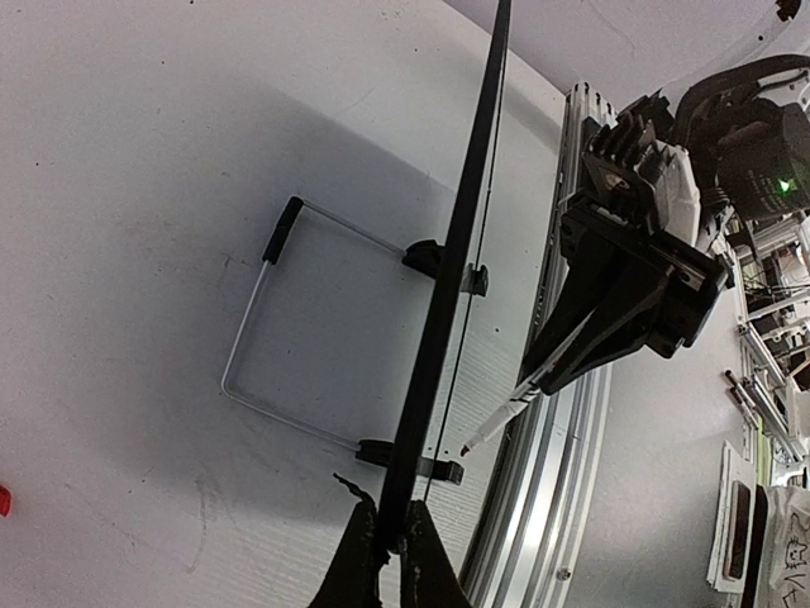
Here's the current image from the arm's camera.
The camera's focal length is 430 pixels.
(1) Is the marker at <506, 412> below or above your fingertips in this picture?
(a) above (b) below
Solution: (a)
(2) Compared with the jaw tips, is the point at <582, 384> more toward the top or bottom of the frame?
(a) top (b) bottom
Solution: (a)
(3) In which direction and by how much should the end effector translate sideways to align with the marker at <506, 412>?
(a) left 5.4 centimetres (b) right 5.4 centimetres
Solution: (b)
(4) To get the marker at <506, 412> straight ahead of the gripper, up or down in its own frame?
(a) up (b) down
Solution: (b)
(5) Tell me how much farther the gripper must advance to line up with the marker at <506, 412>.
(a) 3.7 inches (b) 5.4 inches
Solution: (a)
